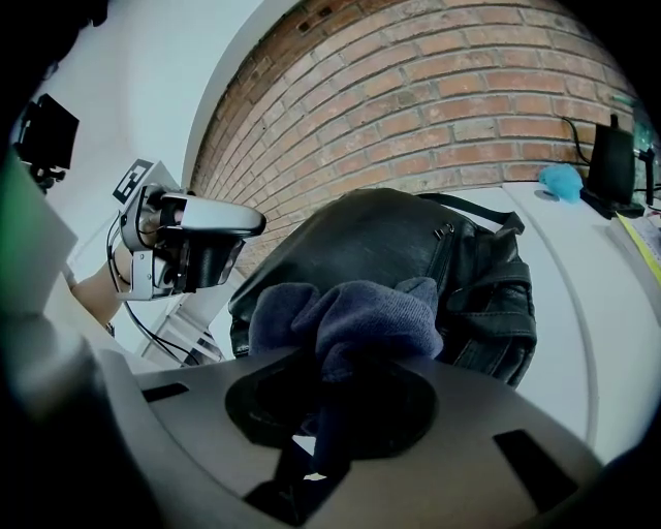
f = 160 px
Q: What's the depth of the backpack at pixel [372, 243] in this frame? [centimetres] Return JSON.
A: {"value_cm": 16.1}
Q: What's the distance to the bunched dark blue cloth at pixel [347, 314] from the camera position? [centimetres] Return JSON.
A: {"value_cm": 9.1}
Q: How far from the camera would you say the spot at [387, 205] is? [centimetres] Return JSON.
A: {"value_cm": 18.9}
